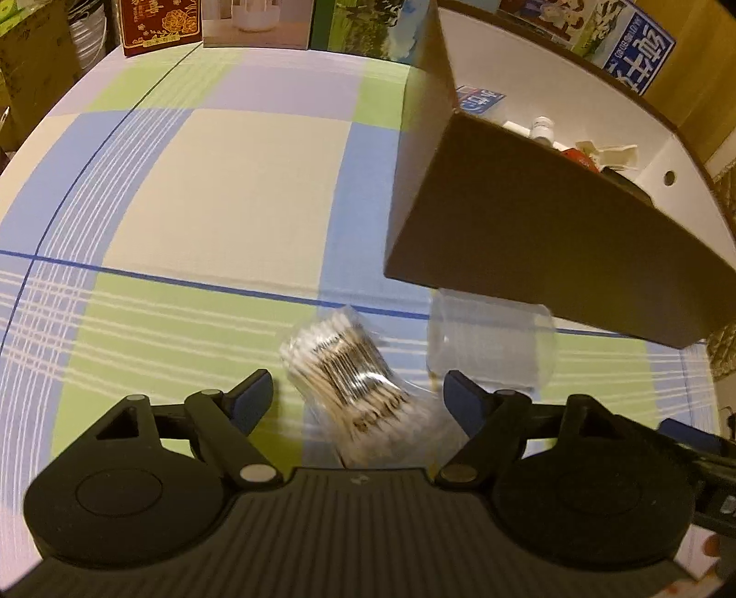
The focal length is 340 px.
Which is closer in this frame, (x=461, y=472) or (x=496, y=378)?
(x=461, y=472)

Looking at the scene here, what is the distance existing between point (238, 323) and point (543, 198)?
0.540ft

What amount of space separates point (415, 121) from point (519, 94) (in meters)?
0.199

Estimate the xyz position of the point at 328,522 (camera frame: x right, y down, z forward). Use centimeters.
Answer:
(-0.5, 3.9, 4.8)

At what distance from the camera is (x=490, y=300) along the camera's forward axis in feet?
0.614

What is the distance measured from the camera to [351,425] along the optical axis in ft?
0.485

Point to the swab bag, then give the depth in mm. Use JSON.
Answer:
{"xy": [354, 390], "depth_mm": 151}

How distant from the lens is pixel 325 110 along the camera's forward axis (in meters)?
0.278

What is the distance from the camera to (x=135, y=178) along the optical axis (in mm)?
210

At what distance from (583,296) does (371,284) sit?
0.453ft

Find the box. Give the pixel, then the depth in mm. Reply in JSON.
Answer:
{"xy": [529, 229], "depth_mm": 146}

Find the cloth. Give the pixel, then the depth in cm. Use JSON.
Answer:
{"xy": [230, 184], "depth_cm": 22.2}

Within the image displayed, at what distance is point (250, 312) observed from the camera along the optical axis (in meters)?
0.184

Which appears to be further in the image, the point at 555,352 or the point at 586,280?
the point at 555,352

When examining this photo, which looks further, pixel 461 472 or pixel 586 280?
pixel 586 280

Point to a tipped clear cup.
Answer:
(489,347)

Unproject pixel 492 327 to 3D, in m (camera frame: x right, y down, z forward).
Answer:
(0.075, 0.020, 0.181)

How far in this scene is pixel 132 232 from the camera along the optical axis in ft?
0.626

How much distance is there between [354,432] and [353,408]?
0.011 m

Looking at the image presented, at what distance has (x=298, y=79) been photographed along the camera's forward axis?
0.978 ft

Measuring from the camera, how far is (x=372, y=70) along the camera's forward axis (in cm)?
33.1
